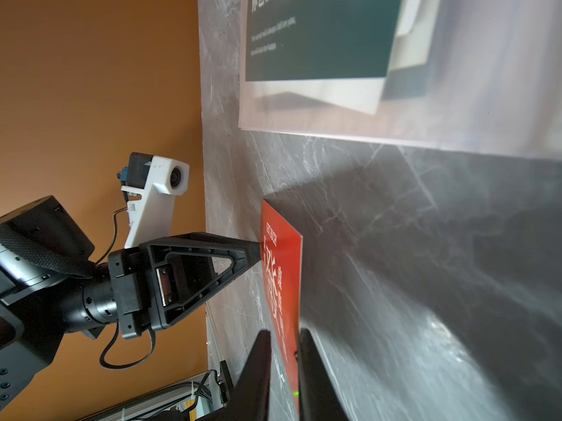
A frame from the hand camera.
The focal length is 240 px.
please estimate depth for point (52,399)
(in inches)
It's 22.2 inches away.

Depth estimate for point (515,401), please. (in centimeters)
About 6.9 centimeters.

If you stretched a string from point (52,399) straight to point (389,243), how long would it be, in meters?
Roughly 0.837 meters.

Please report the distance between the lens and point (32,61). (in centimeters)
39.3 centimeters from the camera.

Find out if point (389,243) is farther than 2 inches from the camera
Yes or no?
yes

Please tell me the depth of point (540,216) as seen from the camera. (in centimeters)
The camera is 6.1 centimeters from point (540,216).

